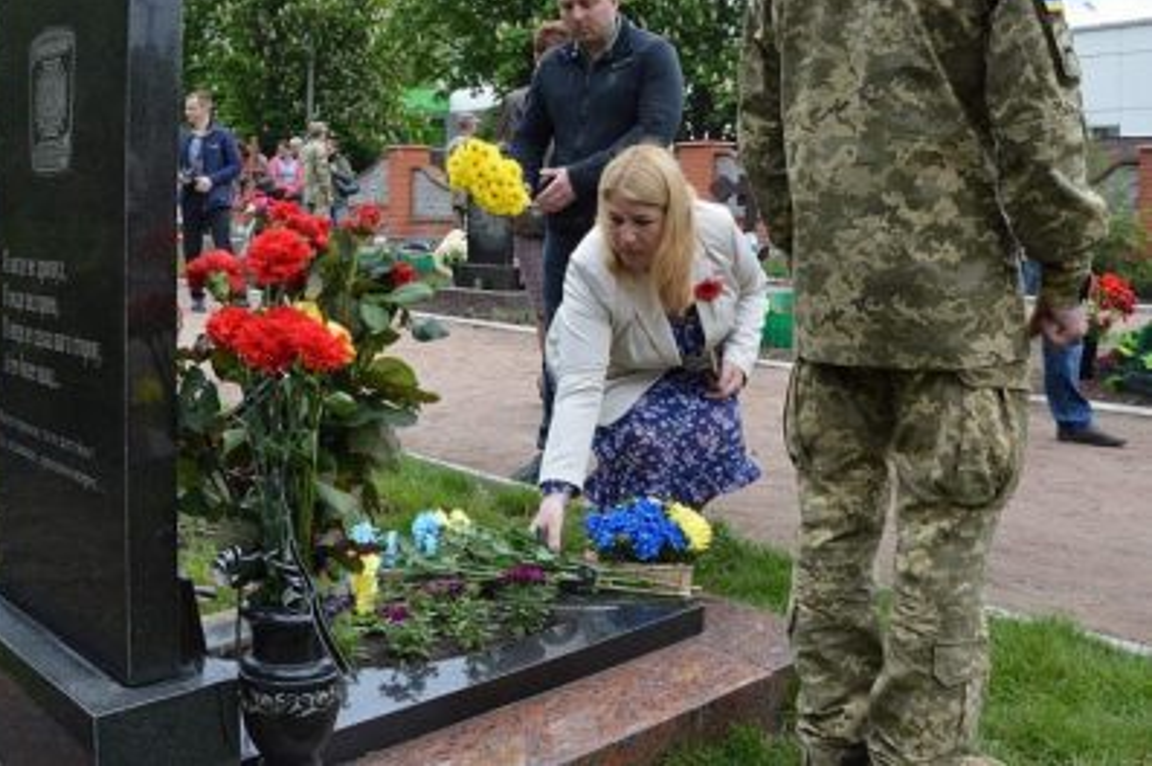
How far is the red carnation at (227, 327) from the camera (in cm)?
240.6
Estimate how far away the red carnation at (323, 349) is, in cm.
232.8
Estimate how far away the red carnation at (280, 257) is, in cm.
248.4
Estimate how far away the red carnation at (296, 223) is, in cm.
274.6
